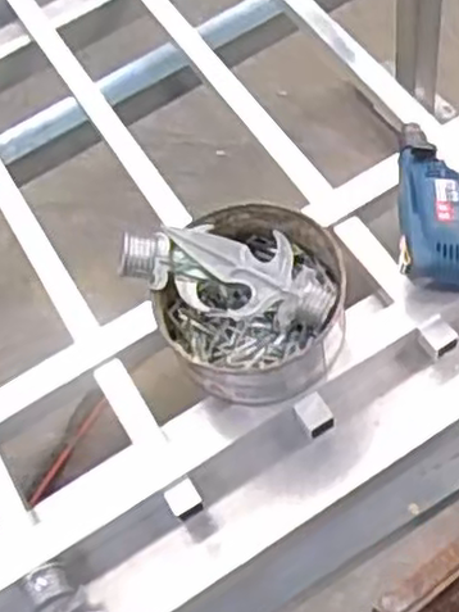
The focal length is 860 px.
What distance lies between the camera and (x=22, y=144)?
125.7 centimetres

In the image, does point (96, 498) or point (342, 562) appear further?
point (342, 562)

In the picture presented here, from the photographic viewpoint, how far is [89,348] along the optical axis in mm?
797

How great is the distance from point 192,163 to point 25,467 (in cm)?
71.4

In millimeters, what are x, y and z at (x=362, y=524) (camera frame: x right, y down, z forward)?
(139, 228, 903)

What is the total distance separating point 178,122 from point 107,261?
0.35 m

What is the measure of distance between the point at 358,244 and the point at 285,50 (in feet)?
3.12

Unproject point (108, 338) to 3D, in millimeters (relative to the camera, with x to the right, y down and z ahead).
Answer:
(-111, 29, 798)

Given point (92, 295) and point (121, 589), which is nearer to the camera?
point (121, 589)

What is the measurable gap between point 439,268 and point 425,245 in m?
0.02

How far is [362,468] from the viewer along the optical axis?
0.73 metres

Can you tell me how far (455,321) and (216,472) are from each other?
25.2 centimetres

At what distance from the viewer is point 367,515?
35.60 inches

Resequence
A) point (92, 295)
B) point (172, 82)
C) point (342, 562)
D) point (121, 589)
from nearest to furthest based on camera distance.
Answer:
point (121, 589) < point (342, 562) < point (172, 82) < point (92, 295)

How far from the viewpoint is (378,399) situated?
770mm

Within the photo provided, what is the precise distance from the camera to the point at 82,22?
1.14 meters

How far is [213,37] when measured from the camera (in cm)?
139.8

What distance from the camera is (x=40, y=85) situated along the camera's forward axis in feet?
3.95

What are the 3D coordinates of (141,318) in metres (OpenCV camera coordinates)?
(-0.081, 0.012, 0.794)

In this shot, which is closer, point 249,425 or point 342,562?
point 249,425

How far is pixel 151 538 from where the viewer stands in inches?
29.37

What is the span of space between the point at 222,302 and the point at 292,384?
0.10 m

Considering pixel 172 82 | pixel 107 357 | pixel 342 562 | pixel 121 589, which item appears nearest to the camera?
pixel 121 589
